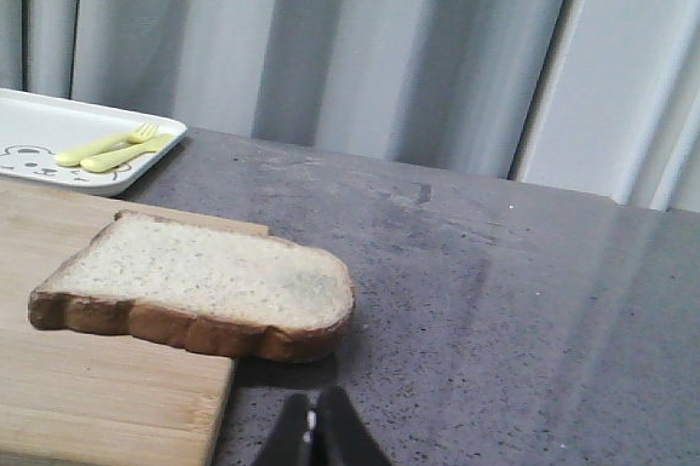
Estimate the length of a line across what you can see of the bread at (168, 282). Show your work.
Actual size ≈ 13.5 cm
Endpoints: (61, 266), (351, 310)
Apparent size = sqrt((351 - 61)^2 + (310 - 266)^2) = 293 px
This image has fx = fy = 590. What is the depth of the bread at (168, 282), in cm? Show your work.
Depth = focal length * actual size / apparent size = 590 * 13.5 / 293 = 27.2 cm
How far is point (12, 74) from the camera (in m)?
0.711
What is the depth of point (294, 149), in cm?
70.9
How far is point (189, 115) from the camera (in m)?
0.755
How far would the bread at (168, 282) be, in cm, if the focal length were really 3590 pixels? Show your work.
Depth = focal length * actual size / apparent size = 3590 * 13.5 / 293 = 165.4 cm
